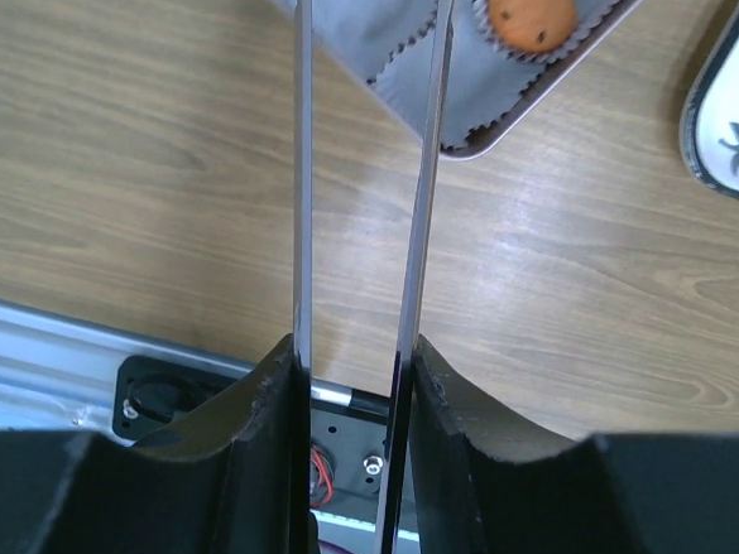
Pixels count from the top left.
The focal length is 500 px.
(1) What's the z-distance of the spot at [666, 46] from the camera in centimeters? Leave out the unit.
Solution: 25.4
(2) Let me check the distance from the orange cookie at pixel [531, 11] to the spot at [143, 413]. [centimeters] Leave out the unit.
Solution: 34.2
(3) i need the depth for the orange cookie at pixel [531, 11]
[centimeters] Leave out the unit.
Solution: 22.1
